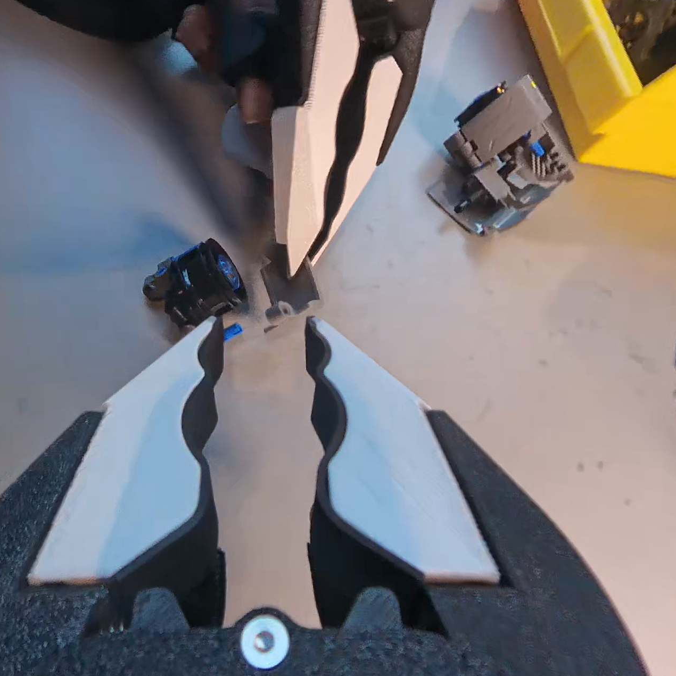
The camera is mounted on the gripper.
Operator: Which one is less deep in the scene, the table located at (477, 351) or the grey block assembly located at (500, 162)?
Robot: The table
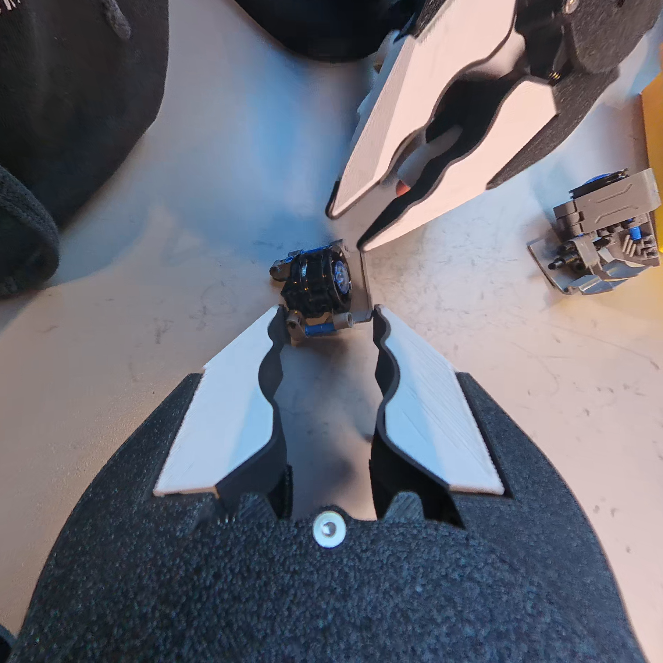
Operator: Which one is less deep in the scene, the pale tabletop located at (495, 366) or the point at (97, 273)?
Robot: The point at (97, 273)
